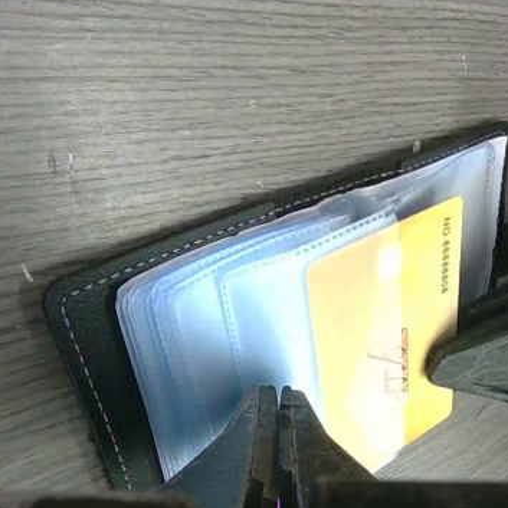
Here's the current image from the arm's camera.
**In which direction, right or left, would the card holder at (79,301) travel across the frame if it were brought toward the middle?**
Right.

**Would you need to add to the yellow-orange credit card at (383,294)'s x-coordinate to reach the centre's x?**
No.

